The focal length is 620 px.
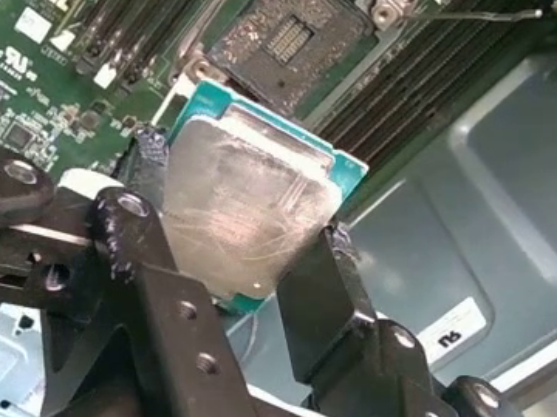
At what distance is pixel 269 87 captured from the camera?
0.972ft

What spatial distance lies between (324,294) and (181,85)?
0.175m

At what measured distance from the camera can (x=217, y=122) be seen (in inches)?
5.32

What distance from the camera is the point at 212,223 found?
140 mm

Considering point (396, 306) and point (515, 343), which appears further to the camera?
point (396, 306)

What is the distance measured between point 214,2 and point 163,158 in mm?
162

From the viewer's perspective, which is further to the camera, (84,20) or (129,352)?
(84,20)

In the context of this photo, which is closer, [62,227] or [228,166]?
[62,227]

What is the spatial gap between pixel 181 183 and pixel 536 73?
0.224 meters

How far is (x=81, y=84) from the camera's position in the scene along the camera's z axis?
0.948 feet

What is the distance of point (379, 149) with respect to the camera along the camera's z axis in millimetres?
323

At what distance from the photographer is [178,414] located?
0.220 feet

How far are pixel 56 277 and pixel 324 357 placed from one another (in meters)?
0.056

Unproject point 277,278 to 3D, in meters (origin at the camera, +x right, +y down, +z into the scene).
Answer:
(0.000, 0.017, 0.151)

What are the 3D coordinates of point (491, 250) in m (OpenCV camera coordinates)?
(0.083, 0.017, 0.254)

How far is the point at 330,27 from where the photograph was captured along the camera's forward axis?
28.6cm

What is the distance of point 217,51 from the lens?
0.284m

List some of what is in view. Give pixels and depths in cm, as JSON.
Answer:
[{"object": "cpu", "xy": [246, 198], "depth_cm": 13.9}]
